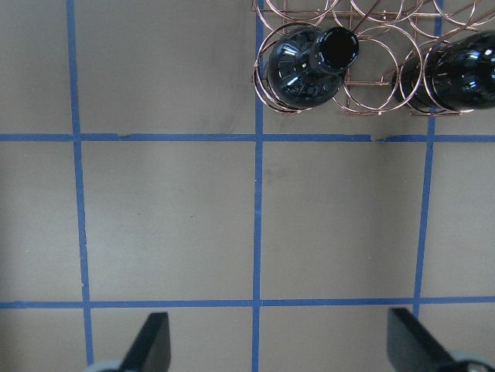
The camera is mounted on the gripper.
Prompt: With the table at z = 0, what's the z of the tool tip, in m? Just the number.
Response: 0.342

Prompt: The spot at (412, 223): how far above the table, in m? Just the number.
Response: 0.000

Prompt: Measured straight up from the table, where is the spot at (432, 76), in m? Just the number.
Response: 0.112

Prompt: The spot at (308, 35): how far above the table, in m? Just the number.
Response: 0.170

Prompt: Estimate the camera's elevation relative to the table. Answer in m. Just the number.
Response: 0.490

